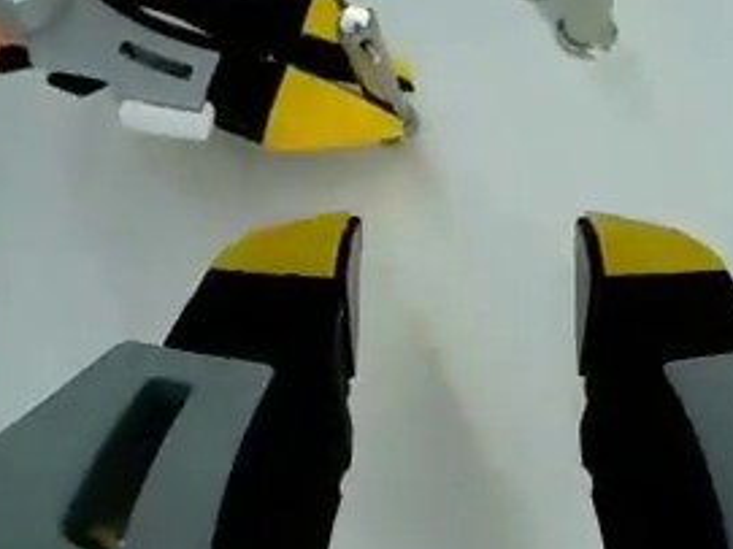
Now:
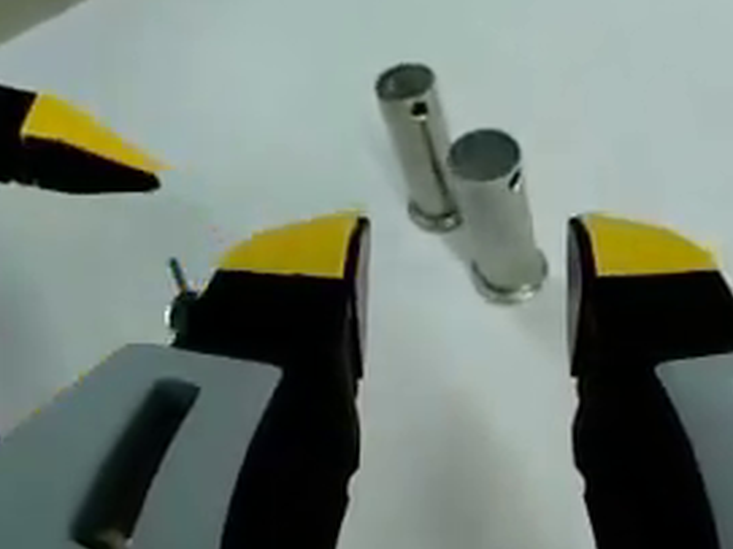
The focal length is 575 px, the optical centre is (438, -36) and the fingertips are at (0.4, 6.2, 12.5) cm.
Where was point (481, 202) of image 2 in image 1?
out of view
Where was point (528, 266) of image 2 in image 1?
[604, 29]
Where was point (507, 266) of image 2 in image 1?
[588, 26]
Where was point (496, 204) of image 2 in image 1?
out of view
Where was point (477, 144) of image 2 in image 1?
out of view
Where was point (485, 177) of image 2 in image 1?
out of view
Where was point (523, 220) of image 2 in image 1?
out of view
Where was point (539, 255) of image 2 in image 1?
[611, 26]
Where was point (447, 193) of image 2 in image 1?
out of view
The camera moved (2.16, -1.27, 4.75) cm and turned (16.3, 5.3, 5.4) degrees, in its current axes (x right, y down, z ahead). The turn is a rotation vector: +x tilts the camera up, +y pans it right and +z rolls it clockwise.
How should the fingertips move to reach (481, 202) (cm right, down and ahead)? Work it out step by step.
Same point in image 1: out of view, so can't triangulate
Depth ≈ 13.9 cm
Right of the camera ≈ 1.1 cm
Down from the camera ≈ 6.1 cm
From the fingertips = (right, down, depth) - fingertips = (1.1, 6.1, 13.9) - (0.4, 6.2, 12.5) = (0.7, -0.1, 1.4) cm
Between the fingers? maybe
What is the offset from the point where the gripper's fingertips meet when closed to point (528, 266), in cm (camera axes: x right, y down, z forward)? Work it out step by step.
Same point in image 1: (604, 29)
Lens distortion: too large to triangulate
Depth ≈ 15.8 cm
Right of the camera ≈ 2.8 cm
Down from the camera ≈ 9.3 cm
From the fingertips = (right, down, depth) - fingertips = (2.8, 9.3, 15.8) - (0.4, 6.2, 12.5) = (2.4, 3.1, 3.3) cm
Between the fingers? no
